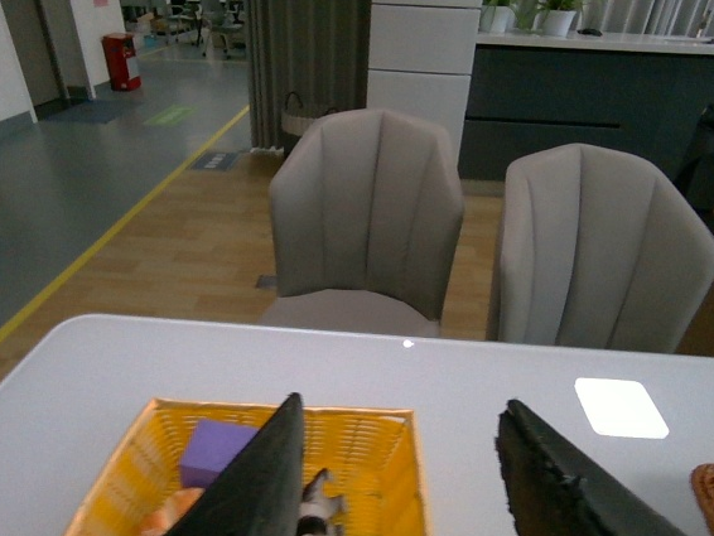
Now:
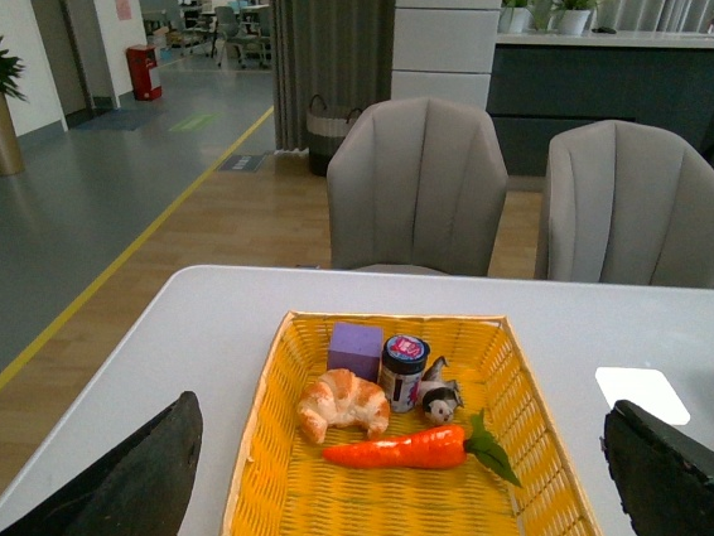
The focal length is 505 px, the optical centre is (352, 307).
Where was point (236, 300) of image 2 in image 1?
[121, 362]
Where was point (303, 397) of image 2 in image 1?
[136, 532]
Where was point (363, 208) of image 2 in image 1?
[310, 231]
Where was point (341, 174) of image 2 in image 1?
[284, 193]
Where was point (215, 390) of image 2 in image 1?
[56, 500]
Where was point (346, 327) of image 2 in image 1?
[211, 427]
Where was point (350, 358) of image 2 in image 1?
[202, 476]
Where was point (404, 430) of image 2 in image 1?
out of view
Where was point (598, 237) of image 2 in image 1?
[560, 274]
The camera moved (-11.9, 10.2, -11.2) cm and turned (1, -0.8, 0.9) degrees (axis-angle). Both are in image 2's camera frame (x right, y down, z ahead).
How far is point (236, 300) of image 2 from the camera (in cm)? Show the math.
In image 1: (121, 362)
Lens distortion: small
With the camera's turn undone = (121, 362) rotated by (-1, 0.8, -0.9) degrees = (130, 374)
Disparity in x = 130 - 236 = -106 px
Pixels from centre = 130 - 352 = -222 px
Depth = (focal length * move right - pixels from centre * move ahead) / disparity = (505 * (-11.9) - (-222) * (-11.2)) / (-106) = (-6009.5 - 2486.4) / (-106) = -8495.9 / (-106) = 80.1 cm
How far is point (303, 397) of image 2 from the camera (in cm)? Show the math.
In image 1: (136, 532)
Lens distortion: small
With the camera's turn undone = (136, 532) rotated by (-1, 0.8, -0.9) degrees = (146, 545)
Disparity in x = 146 - 303 = -157 px
Pixels from centre = 146 - 352 = -206 px
Depth = (focal length * move right - pixels from centre * move ahead) / disparity = (505 * (-11.9) - (-206) * (-11.2)) / (-157) = (-6009.5 - 2307.2) / (-157) = -8316.7 / (-157) = 53.0 cm
